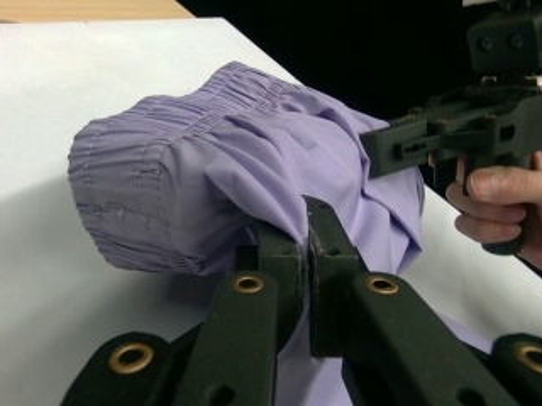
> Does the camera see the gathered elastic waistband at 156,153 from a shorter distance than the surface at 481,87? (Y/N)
Y.
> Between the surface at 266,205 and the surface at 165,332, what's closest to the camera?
The surface at 266,205.
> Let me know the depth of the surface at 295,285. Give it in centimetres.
Roughly 8.5 centimetres.
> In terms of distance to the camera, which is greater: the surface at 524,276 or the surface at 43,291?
The surface at 524,276.
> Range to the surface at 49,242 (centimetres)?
Roughly 17.4 centimetres.
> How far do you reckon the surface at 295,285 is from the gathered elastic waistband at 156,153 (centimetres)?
Roughly 5.5 centimetres.
